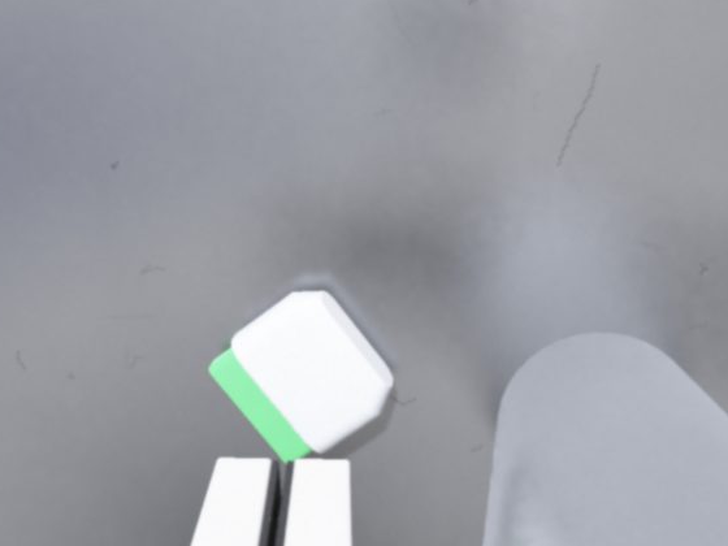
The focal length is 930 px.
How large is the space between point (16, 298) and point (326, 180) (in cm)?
8.1

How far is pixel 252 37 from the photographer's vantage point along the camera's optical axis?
200 millimetres

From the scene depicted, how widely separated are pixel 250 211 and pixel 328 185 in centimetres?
1.9

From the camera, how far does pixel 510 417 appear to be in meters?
0.191

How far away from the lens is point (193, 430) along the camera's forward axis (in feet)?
0.744

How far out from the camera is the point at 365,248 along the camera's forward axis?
0.211m

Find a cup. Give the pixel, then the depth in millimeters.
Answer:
(648, 492), 126 millimeters

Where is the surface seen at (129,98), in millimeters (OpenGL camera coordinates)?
(-52, 39, -206)

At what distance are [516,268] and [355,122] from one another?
0.158ft

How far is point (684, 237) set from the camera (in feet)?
0.666

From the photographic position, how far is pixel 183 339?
22.1 cm

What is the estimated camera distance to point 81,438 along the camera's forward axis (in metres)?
0.230

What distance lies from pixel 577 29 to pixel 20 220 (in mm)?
132

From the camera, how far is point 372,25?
0.648ft

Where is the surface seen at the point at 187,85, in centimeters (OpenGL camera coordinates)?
(-3.9, 4.1, -20.4)

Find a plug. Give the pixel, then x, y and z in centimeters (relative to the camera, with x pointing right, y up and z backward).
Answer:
(304,375), at (-1.3, -2.3, -20.6)
